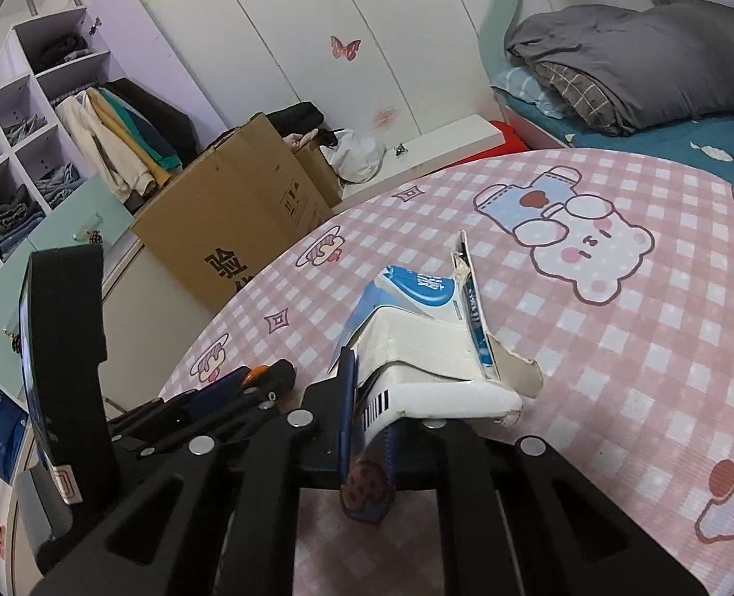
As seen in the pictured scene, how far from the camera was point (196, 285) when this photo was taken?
90.6 centimetres

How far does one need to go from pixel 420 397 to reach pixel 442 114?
4.516 ft

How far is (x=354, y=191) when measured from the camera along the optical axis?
1.125m

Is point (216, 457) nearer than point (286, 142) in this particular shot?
Yes

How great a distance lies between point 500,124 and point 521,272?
4.130 ft

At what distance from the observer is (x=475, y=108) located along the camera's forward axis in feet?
3.720

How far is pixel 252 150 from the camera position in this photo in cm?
72.6

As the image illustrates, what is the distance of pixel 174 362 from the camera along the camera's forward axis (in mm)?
825

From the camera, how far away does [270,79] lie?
41.46 inches

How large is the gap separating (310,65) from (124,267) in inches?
40.18

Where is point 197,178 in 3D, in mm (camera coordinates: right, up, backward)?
(-407, 279, -650)

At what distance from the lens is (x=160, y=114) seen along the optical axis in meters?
0.901

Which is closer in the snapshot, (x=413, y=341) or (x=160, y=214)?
(x=413, y=341)

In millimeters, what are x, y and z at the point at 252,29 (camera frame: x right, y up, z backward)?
(-469, 1068, -885)

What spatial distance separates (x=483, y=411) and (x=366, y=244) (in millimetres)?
186

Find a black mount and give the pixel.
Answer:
(61, 352)

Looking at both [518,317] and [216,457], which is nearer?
[216,457]

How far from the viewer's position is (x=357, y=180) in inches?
45.48
